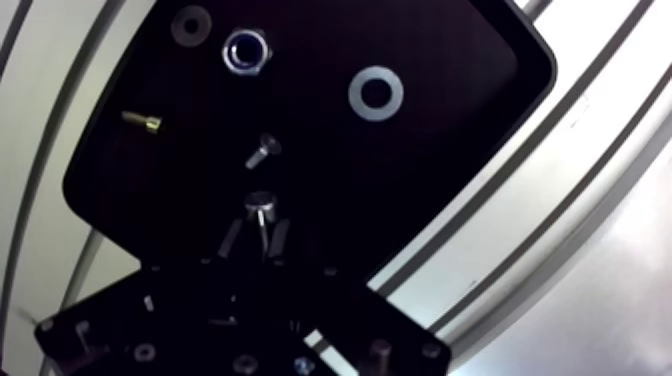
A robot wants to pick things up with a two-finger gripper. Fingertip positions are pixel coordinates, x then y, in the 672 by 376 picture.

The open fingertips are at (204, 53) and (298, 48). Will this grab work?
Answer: Yes

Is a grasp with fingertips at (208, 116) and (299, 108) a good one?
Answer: No

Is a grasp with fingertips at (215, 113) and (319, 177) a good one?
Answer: Yes

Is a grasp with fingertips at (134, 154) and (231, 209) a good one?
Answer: No

